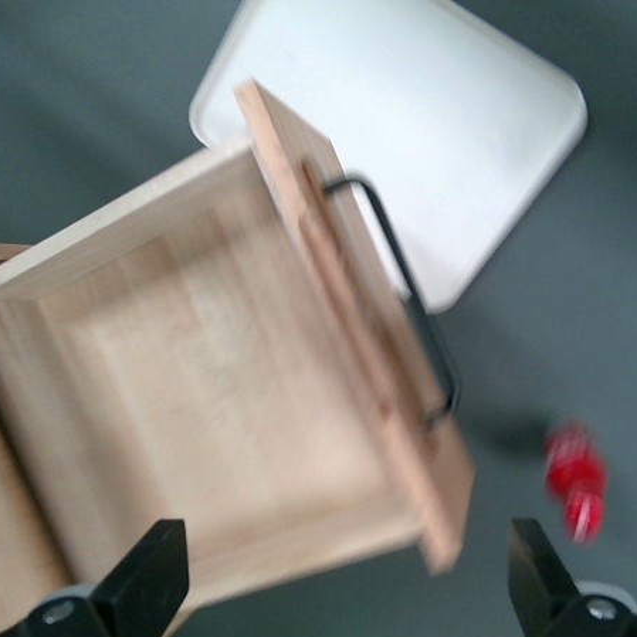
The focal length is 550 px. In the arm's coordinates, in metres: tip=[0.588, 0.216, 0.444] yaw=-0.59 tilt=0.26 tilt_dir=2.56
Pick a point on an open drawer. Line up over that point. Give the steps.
Open drawer: pixel (216, 397)
Spot straight below the gripper: (477, 333)
Gap right in the image ≈ -0.165 m
Gap up in the image ≈ -0.016 m
Image right, in the arm's axes = (cos(yaw), sin(yaw)) = (cos(-0.59), sin(-0.59)) = (0.831, -0.556)
Image up, in the arm's axes = (-sin(yaw), cos(yaw)) = (0.556, 0.831)
Move = gap right · image right + gap up · image up = -0.165 · (0.831, -0.556) + (-0.016) · (0.556, 0.831) = (-0.146, 0.078) m
Target = tip + move = (0.588, 0.216) + (-0.146, 0.078) = (0.442, 0.294) m
Length of the move = √((-0.146)² + 0.078²) = 0.166 m
Lined up to begin with (within 0.02 m)? 0.166 ≥ 0.02, so no
